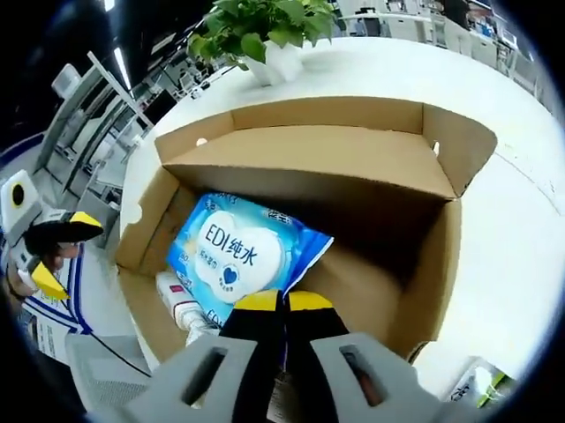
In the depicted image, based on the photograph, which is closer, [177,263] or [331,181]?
[331,181]

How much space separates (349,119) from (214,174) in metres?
0.169

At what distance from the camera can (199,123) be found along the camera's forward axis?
0.797 ft

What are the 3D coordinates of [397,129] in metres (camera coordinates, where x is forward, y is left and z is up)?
(0.172, -0.131, 0.090)

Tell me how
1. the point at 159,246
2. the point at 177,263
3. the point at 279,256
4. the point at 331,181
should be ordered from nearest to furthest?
the point at 331,181 → the point at 279,256 → the point at 177,263 → the point at 159,246

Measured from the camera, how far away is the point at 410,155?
103 millimetres

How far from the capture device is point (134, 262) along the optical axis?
0.181 meters

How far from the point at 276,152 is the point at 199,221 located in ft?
0.405

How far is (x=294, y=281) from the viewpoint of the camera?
109 millimetres

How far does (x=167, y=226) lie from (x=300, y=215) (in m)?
0.190

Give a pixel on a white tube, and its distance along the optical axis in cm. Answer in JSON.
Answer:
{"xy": [181, 310], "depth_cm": 13.8}

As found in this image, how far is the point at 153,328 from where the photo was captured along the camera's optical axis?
10.3 cm

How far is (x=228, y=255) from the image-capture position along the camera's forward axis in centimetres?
15.6

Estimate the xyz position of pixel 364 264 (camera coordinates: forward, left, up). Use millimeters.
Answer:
(140, -67, -48)

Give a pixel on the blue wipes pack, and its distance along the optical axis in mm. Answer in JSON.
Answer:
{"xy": [231, 258], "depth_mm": 153}

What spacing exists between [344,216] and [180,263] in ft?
0.591

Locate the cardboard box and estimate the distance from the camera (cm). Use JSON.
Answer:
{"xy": [353, 118], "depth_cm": 19.7}

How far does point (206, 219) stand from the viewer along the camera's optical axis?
0.632 feet

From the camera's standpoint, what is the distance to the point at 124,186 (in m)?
0.641

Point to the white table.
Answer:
(530, 238)

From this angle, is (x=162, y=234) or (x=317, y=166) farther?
(x=162, y=234)
